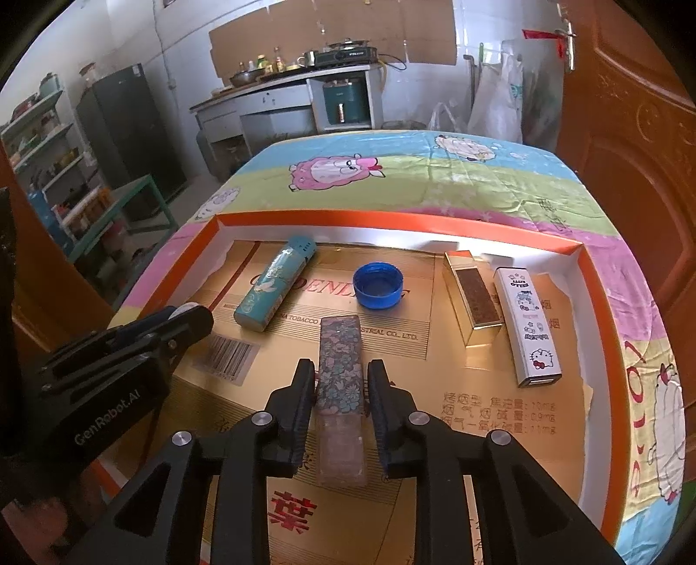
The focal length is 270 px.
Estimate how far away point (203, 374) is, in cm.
14.1
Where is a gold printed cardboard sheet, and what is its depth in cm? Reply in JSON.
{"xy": [479, 391], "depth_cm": 11.7}
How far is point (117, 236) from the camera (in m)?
1.37
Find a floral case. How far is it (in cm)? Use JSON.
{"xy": [339, 370], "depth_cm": 11.3}
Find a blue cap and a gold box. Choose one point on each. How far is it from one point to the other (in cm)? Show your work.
Blue cap: pixel (377, 285), depth ~ 16.4 cm
Gold box: pixel (472, 300), depth ~ 13.2 cm
Offset across the image ~ 4.9 cm
Depth offset = 16.4 - 13.2 = 3.2 cm
Distance = sqrt(offset across the image**2 + depth offset**2) = sqrt(4.9**2 + 3.2**2) = 5.9 cm
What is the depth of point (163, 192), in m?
1.96
